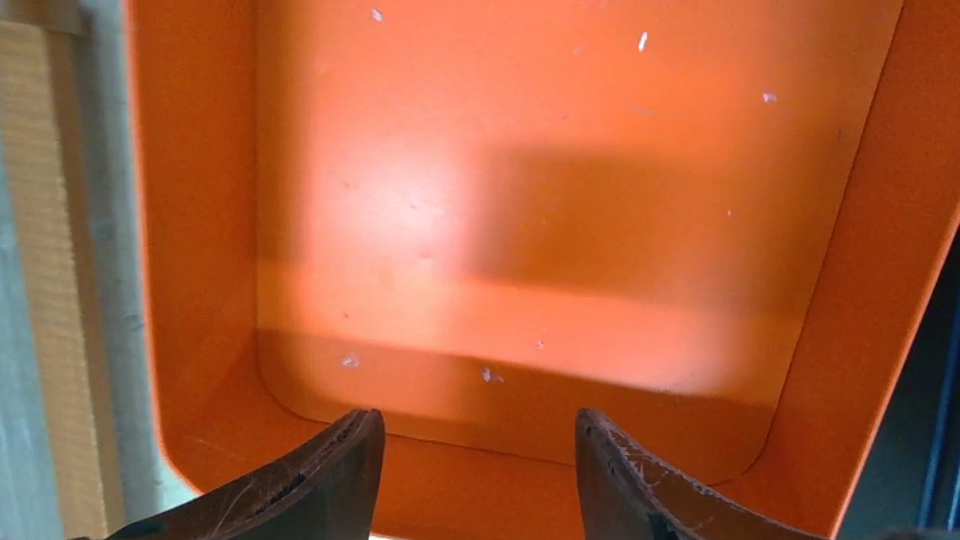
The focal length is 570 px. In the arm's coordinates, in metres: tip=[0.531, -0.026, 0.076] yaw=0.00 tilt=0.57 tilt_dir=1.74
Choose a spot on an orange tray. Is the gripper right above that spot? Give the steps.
Orange tray: at (516, 211)
Where the gripper would land: (500, 357)
Offset right in the picture ≈ 0.005 m
Offset up in the picture ≈ 0.050 m
Picture right, in the arm's axes = (cos(yaw), sin(yaw)) = (cos(0.00), sin(0.00)) = (1.000, 0.000)
Picture up, in the arm's axes = (-sin(yaw), cos(yaw)) = (0.000, 1.000)
Move = offset right × picture right + offset up × picture up = 0.005 × (1.000, 0.000) + 0.050 × (0.000, 1.000) = (0.005, 0.050) m
Target = tip + move = (0.531, -0.026) + (0.005, 0.050) = (0.536, 0.024) m
Length of the move = √(0.005² + 0.050²) = 0.050 m
Lined up (within 0.02 m)? 0.050 ≥ 0.02, so no
